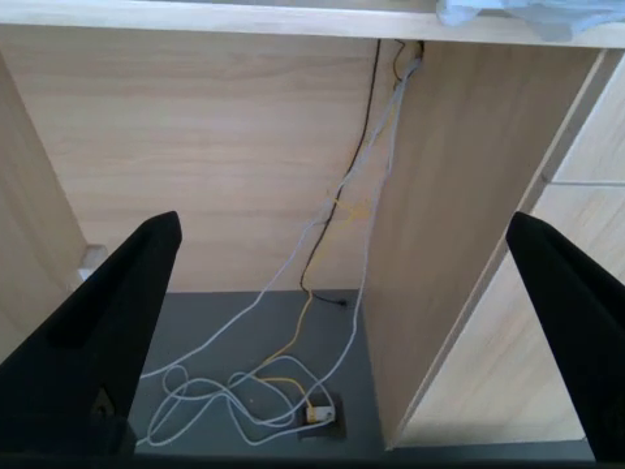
the surface at (206,110) range from camera (centimetres) = 90.5
shallower of the surface at (177,89) and the surface at (327,424) = surface at (177,89)
viewer distance to the surface at (397,302) (centimetres) = 92.2
the surface at (593,331) z distance from camera (centimetres) = 9.2
